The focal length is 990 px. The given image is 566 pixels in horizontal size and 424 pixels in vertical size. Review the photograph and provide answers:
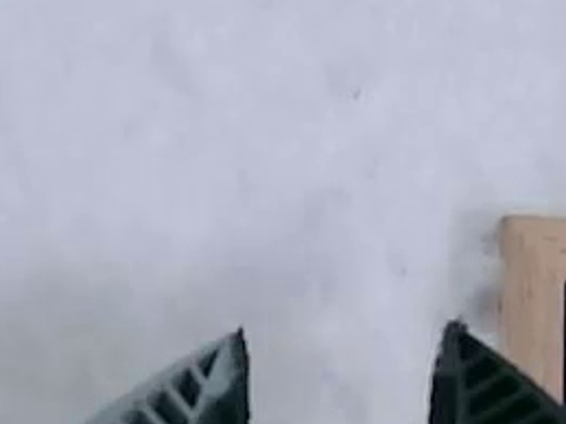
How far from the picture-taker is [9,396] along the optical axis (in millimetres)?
145

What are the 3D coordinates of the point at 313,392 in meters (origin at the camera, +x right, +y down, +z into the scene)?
(0.004, 0.026, 0.145)

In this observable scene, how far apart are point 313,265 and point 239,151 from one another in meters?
0.021

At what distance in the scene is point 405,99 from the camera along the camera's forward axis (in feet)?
0.513

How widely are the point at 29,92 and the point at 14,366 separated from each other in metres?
0.042

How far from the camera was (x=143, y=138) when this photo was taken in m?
0.154

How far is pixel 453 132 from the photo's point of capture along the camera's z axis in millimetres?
155

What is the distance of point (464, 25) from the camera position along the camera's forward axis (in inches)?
6.28

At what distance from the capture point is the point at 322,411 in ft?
0.475

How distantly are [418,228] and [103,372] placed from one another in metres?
0.051

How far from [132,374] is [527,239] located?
0.198 ft

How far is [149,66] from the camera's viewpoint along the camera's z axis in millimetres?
157

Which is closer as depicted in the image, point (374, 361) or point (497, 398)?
point (497, 398)

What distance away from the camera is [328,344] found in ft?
0.482

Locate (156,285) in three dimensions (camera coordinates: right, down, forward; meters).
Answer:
(-0.019, 0.011, 0.149)

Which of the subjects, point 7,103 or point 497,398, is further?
point 7,103

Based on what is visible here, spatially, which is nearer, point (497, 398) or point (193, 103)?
point (497, 398)

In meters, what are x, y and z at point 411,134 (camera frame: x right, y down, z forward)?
(0.020, -0.012, 0.155)

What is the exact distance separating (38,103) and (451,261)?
6.8cm

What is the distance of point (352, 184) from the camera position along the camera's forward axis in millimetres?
153
